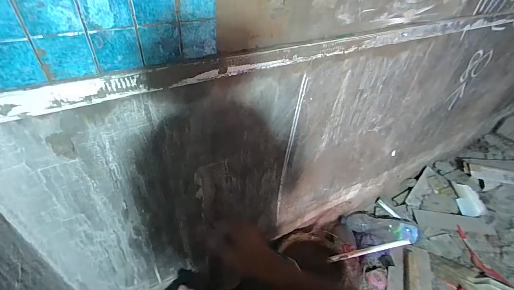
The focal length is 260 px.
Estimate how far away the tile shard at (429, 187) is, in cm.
135.0
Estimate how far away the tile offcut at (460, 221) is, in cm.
126.0
